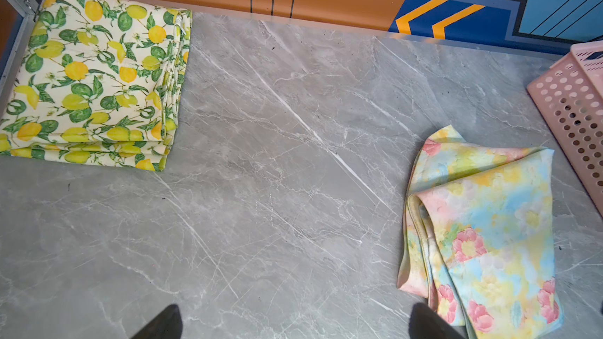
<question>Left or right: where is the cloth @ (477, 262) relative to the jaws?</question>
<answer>Right.</answer>
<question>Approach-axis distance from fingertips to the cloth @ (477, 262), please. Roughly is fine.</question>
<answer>18 centimeters.</answer>
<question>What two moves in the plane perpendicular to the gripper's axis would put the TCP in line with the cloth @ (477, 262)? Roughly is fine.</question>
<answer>25 centimeters right, then 15 centimeters down.</answer>
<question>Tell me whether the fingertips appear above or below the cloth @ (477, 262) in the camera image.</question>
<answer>Below.</answer>
